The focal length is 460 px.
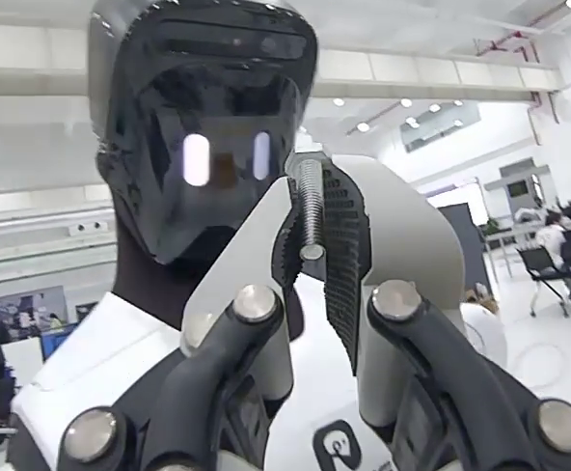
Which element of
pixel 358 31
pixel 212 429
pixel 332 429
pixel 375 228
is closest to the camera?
pixel 212 429

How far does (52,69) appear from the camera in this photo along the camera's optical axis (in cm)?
407.3

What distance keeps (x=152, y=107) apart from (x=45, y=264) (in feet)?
20.274

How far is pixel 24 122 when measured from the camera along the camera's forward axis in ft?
16.920

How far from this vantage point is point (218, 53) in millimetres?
310

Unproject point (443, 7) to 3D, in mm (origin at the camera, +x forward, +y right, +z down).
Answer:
(5410, 1917, -2885)

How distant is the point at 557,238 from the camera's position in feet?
12.698

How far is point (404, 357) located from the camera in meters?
0.084

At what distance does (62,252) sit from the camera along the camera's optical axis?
592.5 cm

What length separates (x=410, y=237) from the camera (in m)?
0.098

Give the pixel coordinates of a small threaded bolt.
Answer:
[309,225]

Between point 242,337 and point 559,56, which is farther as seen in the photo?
point 559,56

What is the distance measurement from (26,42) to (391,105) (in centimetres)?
412.4

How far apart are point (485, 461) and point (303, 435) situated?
24.9cm

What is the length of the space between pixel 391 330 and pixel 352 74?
5892 mm

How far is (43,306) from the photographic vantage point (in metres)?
5.415

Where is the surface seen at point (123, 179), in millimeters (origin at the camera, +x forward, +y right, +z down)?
(340, -115, -40)

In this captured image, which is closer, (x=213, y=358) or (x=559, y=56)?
(x=213, y=358)
